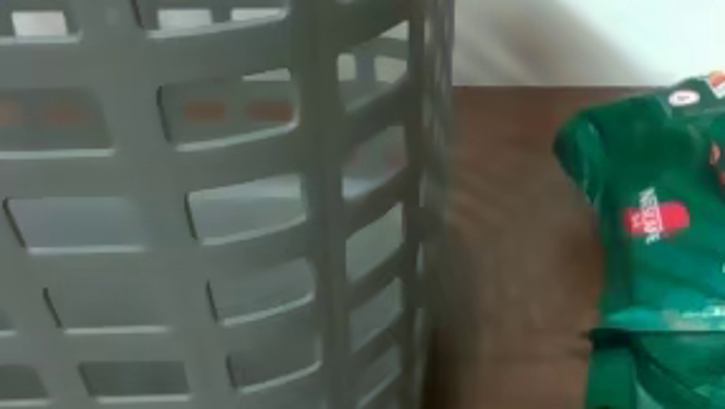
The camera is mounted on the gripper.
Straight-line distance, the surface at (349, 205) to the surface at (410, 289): 5.0 centimetres.
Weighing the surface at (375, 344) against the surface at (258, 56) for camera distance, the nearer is the surface at (258, 56).
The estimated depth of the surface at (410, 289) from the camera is 22.6 centimetres.
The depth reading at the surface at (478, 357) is 36.8 centimetres.
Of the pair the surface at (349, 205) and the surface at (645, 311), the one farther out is the surface at (645, 311).
